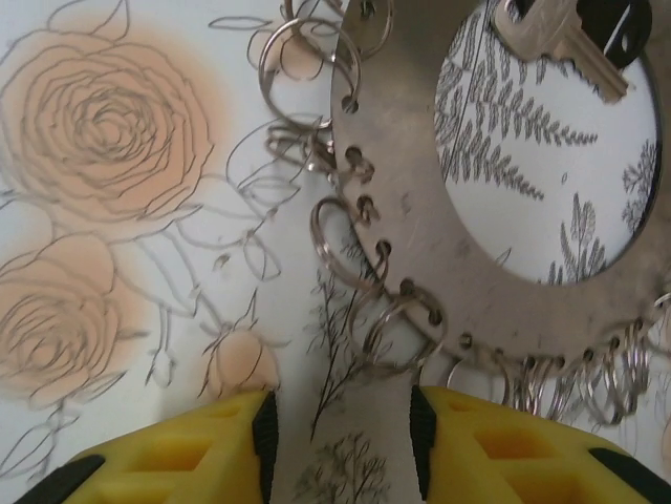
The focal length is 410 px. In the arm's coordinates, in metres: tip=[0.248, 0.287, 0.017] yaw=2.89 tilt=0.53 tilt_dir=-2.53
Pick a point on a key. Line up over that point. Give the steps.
Key: at (548, 30)
Going straight down, the gripper lands at: (333, 397)
Gap right in the picture ~ 0.064 m
Gap up in the picture ~ 0.096 m
Picture right, in the arm's axes = (cos(yaw), sin(yaw)) = (cos(2.89), sin(2.89)) = (-0.969, 0.249)
Picture up, in the arm's axes = (-sin(yaw), cos(yaw)) = (-0.249, -0.969)
Move = gap right * picture right + gap up * picture up = 0.064 * (-0.969, 0.249) + 0.096 * (-0.249, -0.969) = (-0.086, -0.077) m
Target = tip + move = (0.248, 0.287) + (-0.086, -0.077) = (0.162, 0.210) m
Distance to move = sqrt((-0.086)**2 + (-0.077)**2) = 0.115 m
Lined up already (within 0.02 m)? 0.115 >= 0.02, so no
